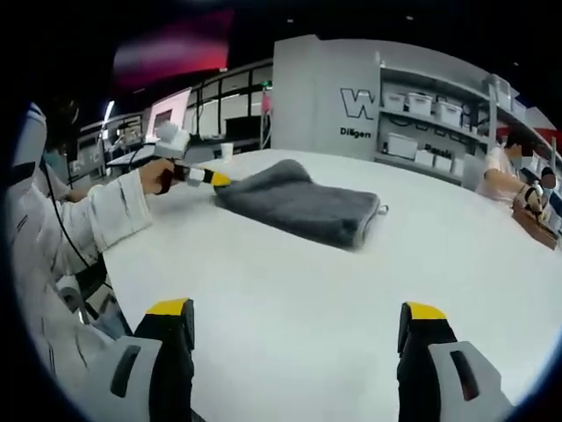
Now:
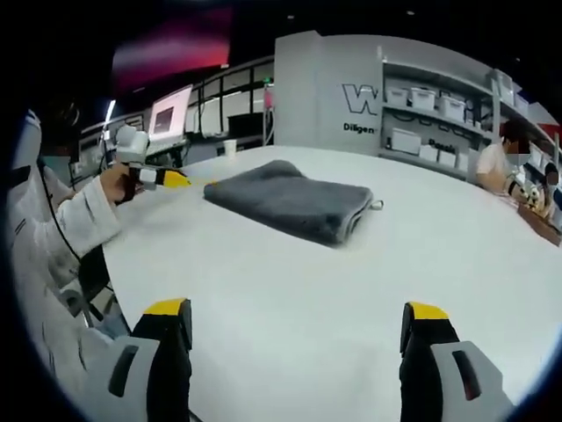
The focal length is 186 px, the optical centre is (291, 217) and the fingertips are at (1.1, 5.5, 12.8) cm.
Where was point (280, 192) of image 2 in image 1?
[291, 197]
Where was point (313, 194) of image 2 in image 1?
[323, 200]
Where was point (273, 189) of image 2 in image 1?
[284, 194]
